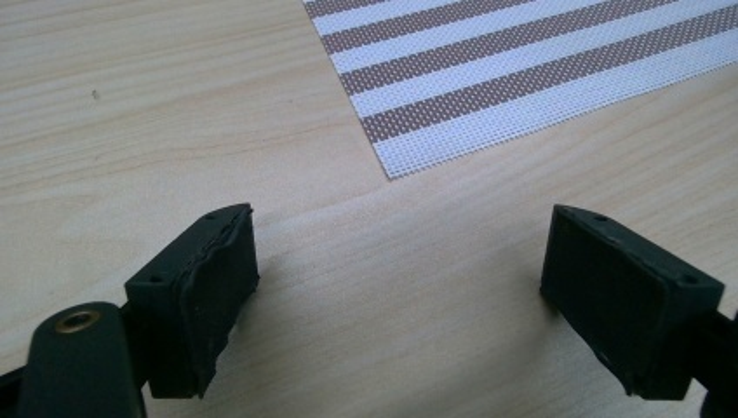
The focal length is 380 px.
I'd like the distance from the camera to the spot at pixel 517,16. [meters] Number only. 0.156
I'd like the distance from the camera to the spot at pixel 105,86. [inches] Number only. 5.4
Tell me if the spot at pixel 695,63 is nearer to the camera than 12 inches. Yes.
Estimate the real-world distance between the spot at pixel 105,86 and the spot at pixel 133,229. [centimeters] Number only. 6.3
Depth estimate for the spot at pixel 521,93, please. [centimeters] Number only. 13.6
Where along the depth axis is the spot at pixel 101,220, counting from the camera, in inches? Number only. 4.4
